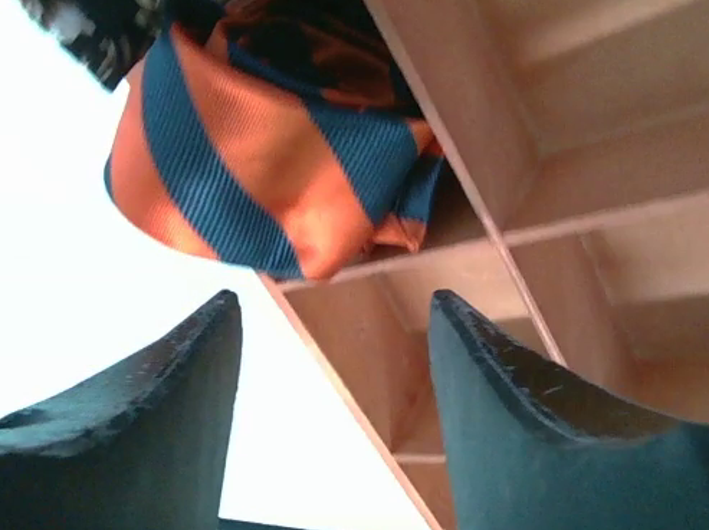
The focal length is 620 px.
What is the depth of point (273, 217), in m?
0.153
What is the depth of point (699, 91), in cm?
16.0
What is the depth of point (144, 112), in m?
0.144
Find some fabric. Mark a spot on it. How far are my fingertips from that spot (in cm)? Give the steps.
Where the fingertips would meet: pixel (332, 302), depth: about 14.9 cm
Fabric: pixel (273, 165), depth: about 14.4 cm
Ahead = object depth - fingertip depth = 14.4 - 14.9 = -0.5 cm
Right of the fingertips: about -1.4 cm
Down from the fingertips: about -3.2 cm
Distance = sqrt(ahead^2 + right^2 + down^2) = sqrt((-0.5)^2 + (-1.4)^2 + (-3.2)^2) = 3.5 cm
